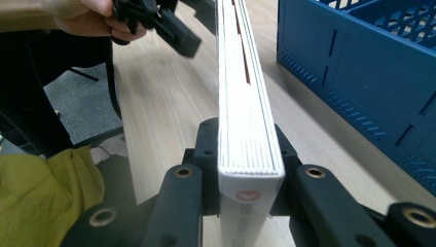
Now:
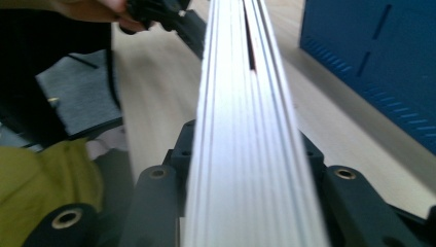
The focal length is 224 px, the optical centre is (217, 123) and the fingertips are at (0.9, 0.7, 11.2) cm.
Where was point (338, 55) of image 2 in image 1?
[306, 68]
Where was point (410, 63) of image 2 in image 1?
[356, 75]
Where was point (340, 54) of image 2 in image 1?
[308, 67]
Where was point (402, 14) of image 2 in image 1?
[345, 37]
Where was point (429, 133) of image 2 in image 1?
[375, 131]
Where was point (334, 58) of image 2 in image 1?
[304, 70]
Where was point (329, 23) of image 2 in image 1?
[297, 42]
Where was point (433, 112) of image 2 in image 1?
[376, 115]
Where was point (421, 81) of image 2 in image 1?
[364, 90]
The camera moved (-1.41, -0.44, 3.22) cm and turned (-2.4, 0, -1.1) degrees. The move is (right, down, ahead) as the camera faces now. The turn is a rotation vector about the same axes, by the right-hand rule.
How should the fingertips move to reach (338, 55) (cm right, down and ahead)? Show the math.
In image 1: (306, 68)
Lens distortion: small
Without the rotation = (306, 68) rotated by (2.4, 0, 1.1) degrees = (308, 60)
Disparity in x = 308 − 338 = -30 px
Pixels from centre = 308 − 217 = 91 px
Depth = (focal length × move right − pixels from centre × move ahead) / disparity = (224 × (-1.41) − 91 × 3.22) / (-30) = (-315.84 − 293.02) / (-30) = -608.86 / (-30) = 20.3 cm
Right of the camera = (x − centre x) × depth / focal length = (338 − 217) × 20.3 / 224 = 11.0 cm
Down from the camera = (y − centre y) × depth / focal length = (55 − 123) × 20.3 / 224 = -6.2 cm
Offset = (right, down, depth) − fingertips = (11.0, -6.2, 20.3) − (0.9, 0.7, 11.2) = (10.1, -6.9, 9.1) cm
Between the fingers? no
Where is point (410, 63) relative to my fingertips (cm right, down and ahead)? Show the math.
In image 1: (356, 75)
Lens distortion: small
Without the rotation = (356, 75) rotated by (2.4, 0, 1.1) degrees = (358, 68)
Disparity in x = 358 − 410 = -52 px
Pixels from centre = 358 − 217 = 141 px
Depth = (focal length × move right − pixels from centre × move ahead) / disparity = (224 × (-1.41) − 141 × 3.22) / (-52) = (-315.84 − 454.02) / (-52) = -769.86 / (-52) = 14.8 cm
Right of the camera ≈ 12.9 cm
Down from the camera ≈ -4.0 cm
Offset = (right, down, depth) − fingertips = (12.9, -4.0, 14.8) − (0.9, 0.7, 11.2) = (12.0, -4.7, 3.6) cm
Between the fingers? no
